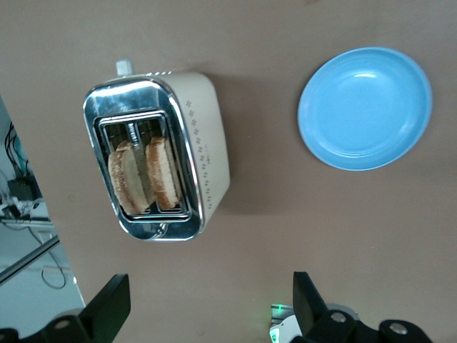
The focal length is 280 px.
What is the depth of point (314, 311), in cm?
11.3
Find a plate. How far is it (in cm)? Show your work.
Location: (365, 103)
Opposite edges: (298, 108), (430, 108)
Apparent span = 430 - 298 = 132 px
Actual span ≈ 20.2 cm
Depth = focal length · actual span / apparent span = 280 · 20.2 / 132 = 42.8 cm
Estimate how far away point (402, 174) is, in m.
0.489
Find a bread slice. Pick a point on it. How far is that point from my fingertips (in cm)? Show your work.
Where the fingertips would meet: at (213, 279), depth ≈ 16.4 cm
Bread slice: at (162, 173), depth ≈ 35.2 cm
Ahead = object depth - fingertip depth = 35.2 - 16.4 = 18.8 cm
Right of the fingertips ≈ -7.7 cm
Down from the fingertips ≈ -6.4 cm
Total distance = √(ahead² + right² + down²) = √(18.8² + (-7.7)² + (-6.4)²) = 21.3 cm
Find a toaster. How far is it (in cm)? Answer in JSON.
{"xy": [133, 108], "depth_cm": 36.2}
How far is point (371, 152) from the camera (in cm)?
48.0
